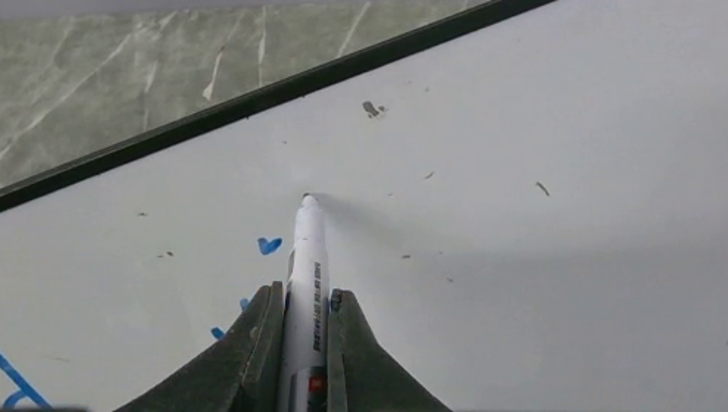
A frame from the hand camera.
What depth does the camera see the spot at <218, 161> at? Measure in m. 0.191 m
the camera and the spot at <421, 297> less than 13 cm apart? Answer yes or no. No
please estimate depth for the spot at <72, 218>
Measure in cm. 19.4 cm
